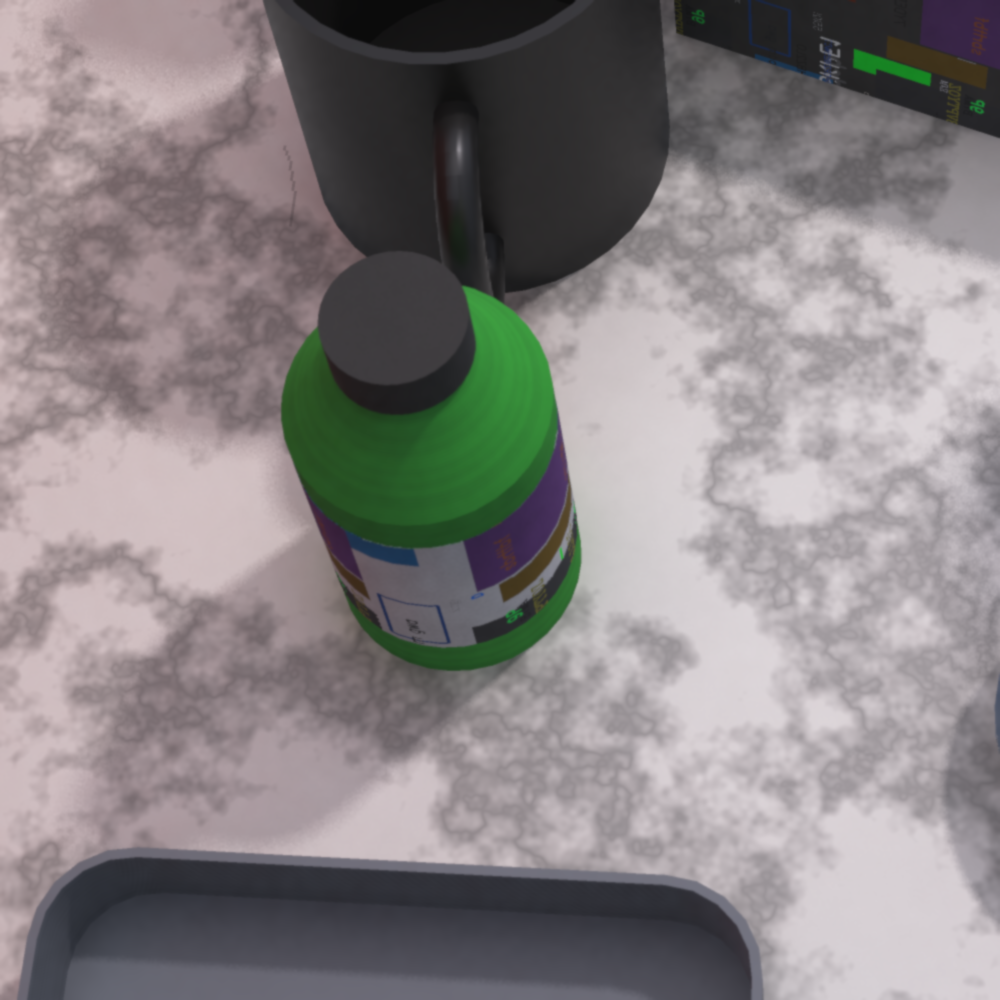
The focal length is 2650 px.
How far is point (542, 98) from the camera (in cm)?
58.6
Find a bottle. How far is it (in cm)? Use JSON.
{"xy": [434, 464], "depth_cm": 53.4}
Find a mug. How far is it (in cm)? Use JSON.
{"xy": [492, 108], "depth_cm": 58.3}
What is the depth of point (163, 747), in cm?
61.4
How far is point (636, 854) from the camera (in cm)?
59.2
